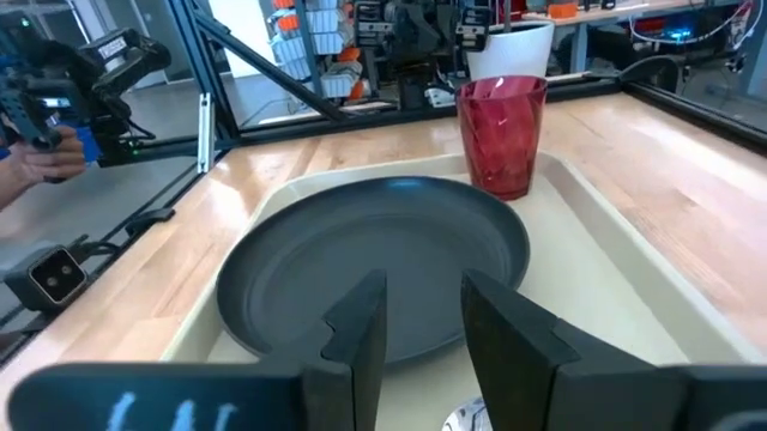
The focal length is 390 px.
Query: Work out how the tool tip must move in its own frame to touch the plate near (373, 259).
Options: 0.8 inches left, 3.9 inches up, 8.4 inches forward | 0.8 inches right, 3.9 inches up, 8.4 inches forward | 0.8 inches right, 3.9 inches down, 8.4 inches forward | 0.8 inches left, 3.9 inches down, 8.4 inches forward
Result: 0.8 inches left, 3.9 inches down, 8.4 inches forward
